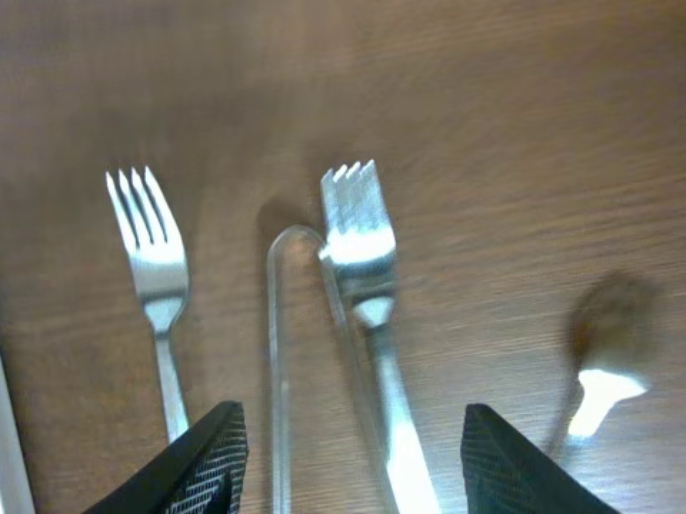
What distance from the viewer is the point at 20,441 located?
0.710 ft

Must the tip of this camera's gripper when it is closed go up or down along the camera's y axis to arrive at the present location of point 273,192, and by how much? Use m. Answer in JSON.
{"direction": "up", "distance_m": 0.064}

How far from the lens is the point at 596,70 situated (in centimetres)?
20.9

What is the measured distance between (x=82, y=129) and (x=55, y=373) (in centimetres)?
11.5

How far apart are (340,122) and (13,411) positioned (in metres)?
0.20

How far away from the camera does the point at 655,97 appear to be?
0.683 ft

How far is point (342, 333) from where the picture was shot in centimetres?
21.2

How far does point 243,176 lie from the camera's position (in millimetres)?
214

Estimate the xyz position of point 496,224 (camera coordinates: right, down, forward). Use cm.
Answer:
(7.0, -1.5, 21.0)

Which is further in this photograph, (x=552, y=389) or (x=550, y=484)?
(x=552, y=389)

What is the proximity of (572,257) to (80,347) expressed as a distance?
0.755 feet

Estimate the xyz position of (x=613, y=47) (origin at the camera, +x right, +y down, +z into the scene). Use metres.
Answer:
(0.125, -0.096, 0.209)

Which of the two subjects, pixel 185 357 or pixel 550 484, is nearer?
pixel 550 484

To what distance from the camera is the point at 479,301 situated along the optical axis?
210mm

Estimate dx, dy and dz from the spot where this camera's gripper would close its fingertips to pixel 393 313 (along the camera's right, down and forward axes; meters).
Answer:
(0.022, -0.009, 0.116)

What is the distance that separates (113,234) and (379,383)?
140 millimetres

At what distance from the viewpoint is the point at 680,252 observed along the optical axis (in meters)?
0.21

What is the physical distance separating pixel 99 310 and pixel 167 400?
52 millimetres

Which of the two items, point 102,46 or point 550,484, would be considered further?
point 102,46

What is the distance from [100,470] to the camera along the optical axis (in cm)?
21.5

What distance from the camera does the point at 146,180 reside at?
212 mm

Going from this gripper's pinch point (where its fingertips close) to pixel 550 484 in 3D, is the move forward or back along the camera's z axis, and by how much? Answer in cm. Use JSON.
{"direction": "back", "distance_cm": 3.4}

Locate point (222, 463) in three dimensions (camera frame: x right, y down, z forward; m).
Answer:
(-0.021, 0.036, 0.080)

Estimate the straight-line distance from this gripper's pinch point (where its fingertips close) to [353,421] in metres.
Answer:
0.12

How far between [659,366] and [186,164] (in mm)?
235
